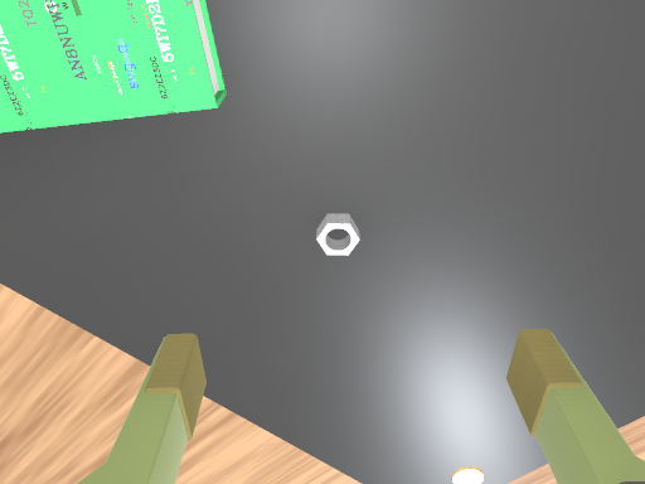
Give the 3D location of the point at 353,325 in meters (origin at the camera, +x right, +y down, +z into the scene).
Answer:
(0.016, 0.042, 0.236)

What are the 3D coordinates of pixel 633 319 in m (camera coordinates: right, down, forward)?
(0.154, 0.038, 0.232)

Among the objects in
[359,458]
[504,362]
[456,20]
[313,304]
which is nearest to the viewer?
[456,20]

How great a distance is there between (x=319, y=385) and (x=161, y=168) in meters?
0.14

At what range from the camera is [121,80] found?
0.507ft

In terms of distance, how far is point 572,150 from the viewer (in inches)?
7.29

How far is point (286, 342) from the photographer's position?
24.2 centimetres

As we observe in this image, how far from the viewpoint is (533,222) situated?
20.3 cm

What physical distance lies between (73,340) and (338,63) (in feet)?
0.64

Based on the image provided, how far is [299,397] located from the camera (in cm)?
26.5

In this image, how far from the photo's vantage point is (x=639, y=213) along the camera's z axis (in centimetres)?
20.0

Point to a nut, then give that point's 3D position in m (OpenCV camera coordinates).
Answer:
(338, 243), at (0.007, 0.001, 0.206)

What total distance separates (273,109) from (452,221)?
0.09 metres

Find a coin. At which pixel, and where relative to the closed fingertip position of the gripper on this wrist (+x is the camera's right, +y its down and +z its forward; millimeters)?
[468, 475], offset (83, 115, 156)

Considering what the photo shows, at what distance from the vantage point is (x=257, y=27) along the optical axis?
16.2 cm

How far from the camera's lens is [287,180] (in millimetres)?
193

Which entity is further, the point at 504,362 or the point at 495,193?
the point at 504,362

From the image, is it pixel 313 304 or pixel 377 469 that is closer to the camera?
pixel 313 304
